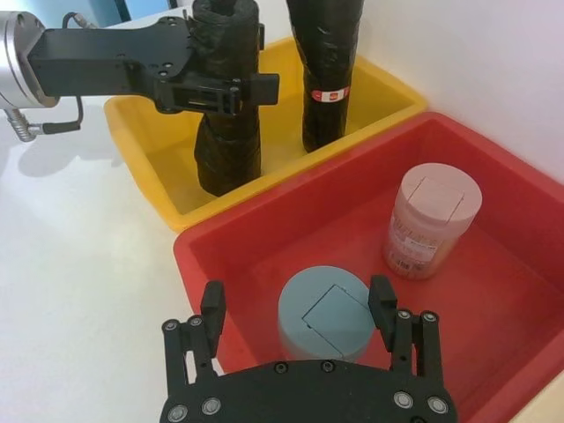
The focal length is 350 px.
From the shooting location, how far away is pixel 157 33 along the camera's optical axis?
0.721 feet

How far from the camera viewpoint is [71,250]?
30.2 centimetres

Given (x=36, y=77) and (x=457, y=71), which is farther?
(x=457, y=71)

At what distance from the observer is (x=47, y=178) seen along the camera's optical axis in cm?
35.5

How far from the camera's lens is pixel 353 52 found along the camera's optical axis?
0.911 feet

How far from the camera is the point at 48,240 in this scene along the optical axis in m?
0.310

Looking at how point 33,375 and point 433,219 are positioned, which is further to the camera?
point 33,375

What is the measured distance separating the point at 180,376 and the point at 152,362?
137mm

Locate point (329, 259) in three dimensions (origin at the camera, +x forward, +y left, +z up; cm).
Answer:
(28.2, -3.7, -3.9)

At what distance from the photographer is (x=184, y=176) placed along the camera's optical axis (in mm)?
348

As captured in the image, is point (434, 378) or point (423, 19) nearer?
point (434, 378)

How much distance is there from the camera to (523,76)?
0.235m

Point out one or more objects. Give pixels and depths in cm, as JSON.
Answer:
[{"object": "blue-lidded jar", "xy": [325, 315], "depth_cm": 16.5}]

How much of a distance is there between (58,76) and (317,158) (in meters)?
0.176

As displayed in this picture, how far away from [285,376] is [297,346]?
52 mm

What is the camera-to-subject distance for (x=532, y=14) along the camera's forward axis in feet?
0.707

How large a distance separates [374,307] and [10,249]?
1.055 ft

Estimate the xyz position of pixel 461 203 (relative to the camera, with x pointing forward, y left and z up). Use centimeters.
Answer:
(21.0, -10.9, 0.5)
